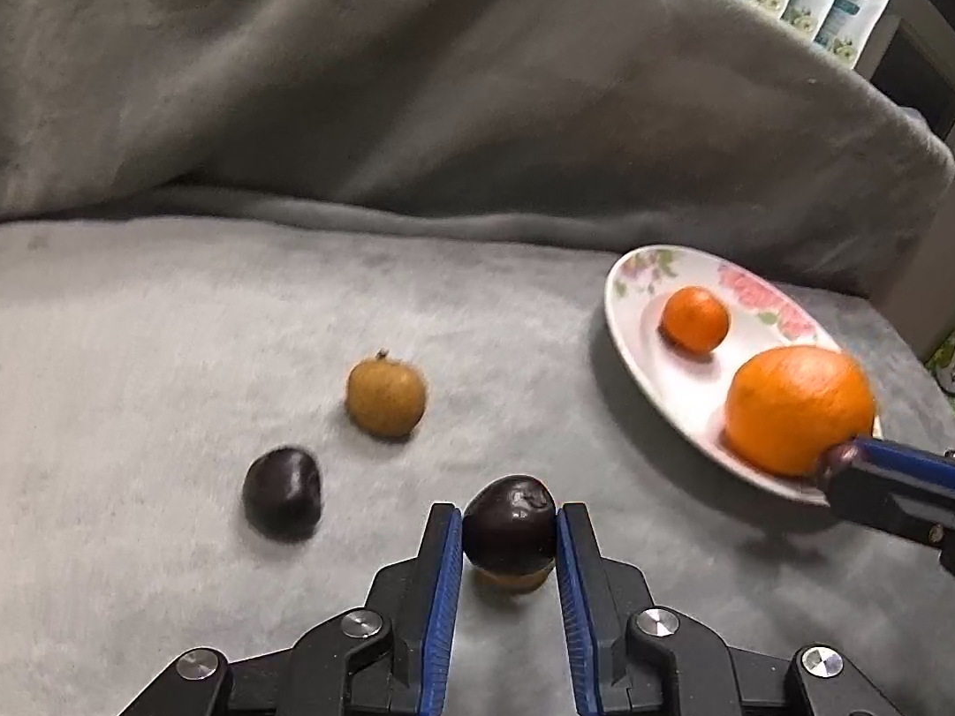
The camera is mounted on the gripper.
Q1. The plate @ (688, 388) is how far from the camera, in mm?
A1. 267 mm from the camera.

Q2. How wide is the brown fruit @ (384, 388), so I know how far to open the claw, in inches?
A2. 1.1 in wide.

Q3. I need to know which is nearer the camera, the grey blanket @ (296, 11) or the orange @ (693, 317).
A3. The nearer one is the grey blanket.

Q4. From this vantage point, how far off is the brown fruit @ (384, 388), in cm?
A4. The brown fruit @ (384, 388) sits about 18.3 cm away.

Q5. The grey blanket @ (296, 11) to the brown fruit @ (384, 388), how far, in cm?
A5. Somewhere around 17.2 cm.

